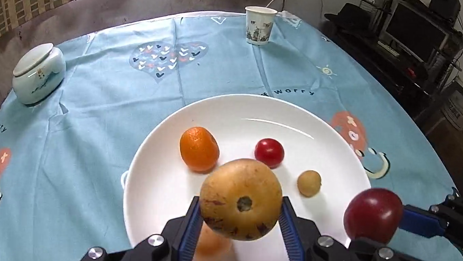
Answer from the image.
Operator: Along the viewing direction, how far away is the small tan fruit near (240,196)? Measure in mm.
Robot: Roughly 101 millimetres
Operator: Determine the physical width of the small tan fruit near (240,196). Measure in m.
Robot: Roughly 0.043 metres
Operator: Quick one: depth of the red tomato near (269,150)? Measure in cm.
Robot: Roughly 22.1 centimetres
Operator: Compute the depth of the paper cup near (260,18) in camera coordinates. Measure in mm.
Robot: Roughly 391 millimetres
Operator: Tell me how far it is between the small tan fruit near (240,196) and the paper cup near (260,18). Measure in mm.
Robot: Roughly 419 millimetres
